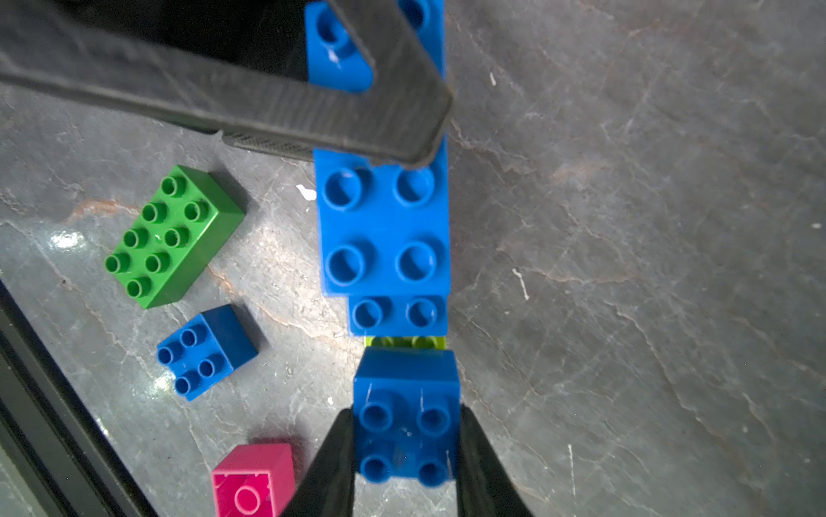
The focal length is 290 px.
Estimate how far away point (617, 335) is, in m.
0.136
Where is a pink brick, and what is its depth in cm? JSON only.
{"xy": [254, 478], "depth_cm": 14.5}
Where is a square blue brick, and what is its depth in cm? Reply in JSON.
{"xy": [414, 315], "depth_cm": 7.9}
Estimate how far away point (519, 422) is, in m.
0.144
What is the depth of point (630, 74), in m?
0.129
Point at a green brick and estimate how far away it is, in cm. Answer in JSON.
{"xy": [190, 216], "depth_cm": 13.9}
